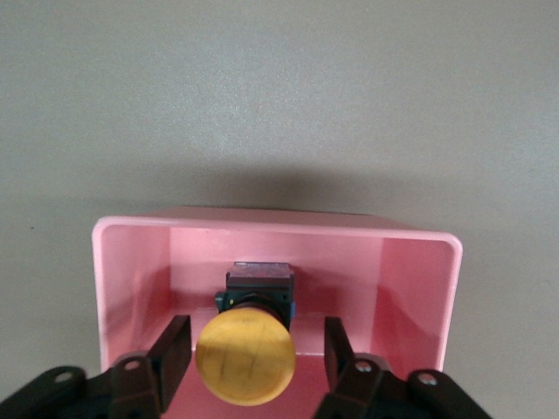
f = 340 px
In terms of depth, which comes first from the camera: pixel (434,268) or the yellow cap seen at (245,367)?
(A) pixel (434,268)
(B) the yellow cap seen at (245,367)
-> B
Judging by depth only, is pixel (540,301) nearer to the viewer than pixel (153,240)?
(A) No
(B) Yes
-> A
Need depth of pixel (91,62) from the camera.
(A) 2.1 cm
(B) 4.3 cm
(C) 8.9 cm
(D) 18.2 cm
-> D
